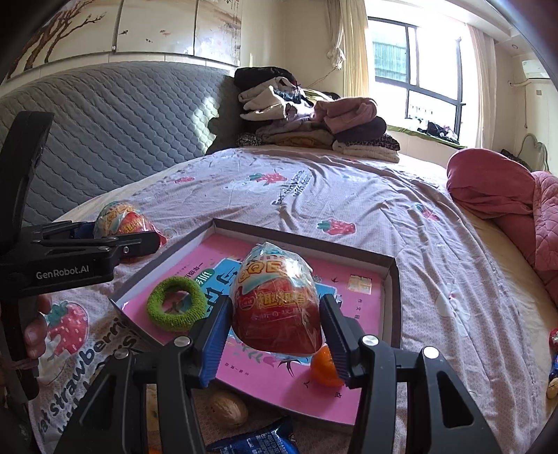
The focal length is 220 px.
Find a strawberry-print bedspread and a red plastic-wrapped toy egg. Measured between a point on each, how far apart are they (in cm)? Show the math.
Strawberry-print bedspread: at (348, 195), depth ≈ 50.7 cm
Red plastic-wrapped toy egg: at (275, 300), depth ≈ 10.6 cm
Offset across the image ≈ 23.6 cm
Depth offset = 50.7 - 10.6 = 40.1 cm
Distance = √(offset across the image² + depth offset²) = √(23.6² + 40.1²) = 46.5 cm
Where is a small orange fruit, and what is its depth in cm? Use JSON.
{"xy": [324, 366], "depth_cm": 14.7}
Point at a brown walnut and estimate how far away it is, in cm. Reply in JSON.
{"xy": [227, 411], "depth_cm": 11.3}
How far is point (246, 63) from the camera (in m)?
1.440
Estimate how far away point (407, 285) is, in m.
0.257
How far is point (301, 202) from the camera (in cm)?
47.2
